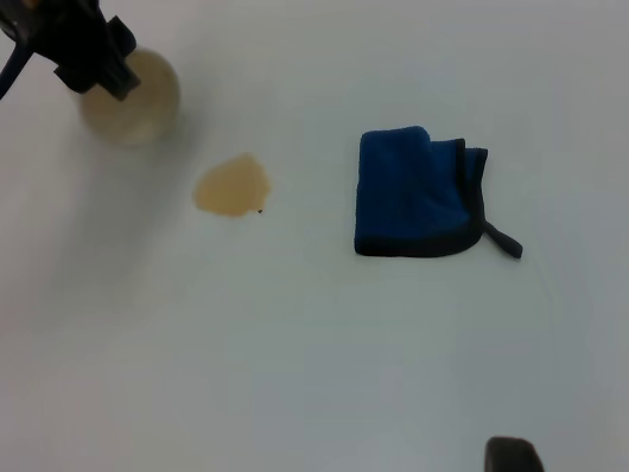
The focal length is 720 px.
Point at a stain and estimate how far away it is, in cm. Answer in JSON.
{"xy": [234, 187], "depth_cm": 61.4}
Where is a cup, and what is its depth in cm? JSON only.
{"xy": [131, 102], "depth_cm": 62.0}
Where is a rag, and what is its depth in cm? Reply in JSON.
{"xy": [414, 192], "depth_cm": 59.1}
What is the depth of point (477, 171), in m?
0.604
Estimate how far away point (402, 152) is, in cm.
61.5
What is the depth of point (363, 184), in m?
0.604
